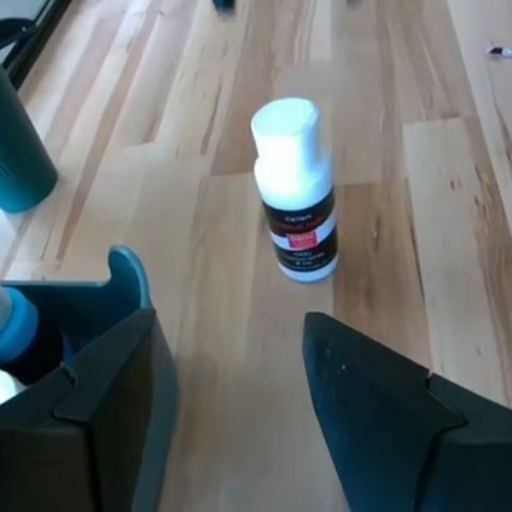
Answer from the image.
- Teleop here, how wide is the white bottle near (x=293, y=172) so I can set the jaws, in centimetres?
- Somewhere near 3.1 centimetres.
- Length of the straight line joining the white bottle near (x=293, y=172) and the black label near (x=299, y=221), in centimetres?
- Somewhere around 2.7 centimetres.
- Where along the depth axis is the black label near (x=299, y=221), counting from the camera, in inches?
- 8.3 inches from the camera.
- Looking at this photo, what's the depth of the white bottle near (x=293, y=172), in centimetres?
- Approximately 19.1 centimetres.
